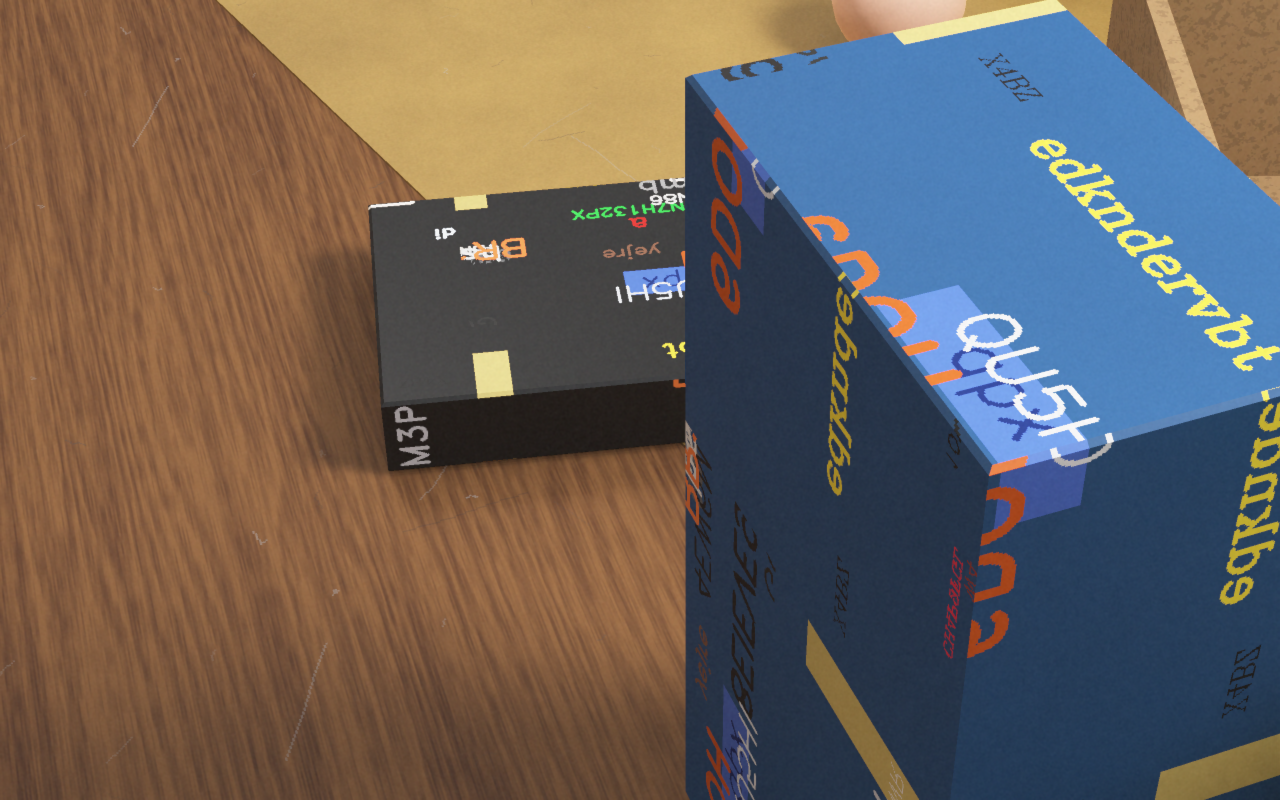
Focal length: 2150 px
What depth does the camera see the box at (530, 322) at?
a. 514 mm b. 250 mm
a
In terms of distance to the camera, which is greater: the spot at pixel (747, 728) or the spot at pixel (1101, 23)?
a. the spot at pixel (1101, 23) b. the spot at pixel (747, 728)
a
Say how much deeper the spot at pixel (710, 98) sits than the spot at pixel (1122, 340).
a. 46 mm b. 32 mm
a
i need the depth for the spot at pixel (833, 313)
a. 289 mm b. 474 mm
a
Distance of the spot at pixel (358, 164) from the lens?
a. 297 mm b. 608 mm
b
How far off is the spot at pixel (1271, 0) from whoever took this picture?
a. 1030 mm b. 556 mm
b
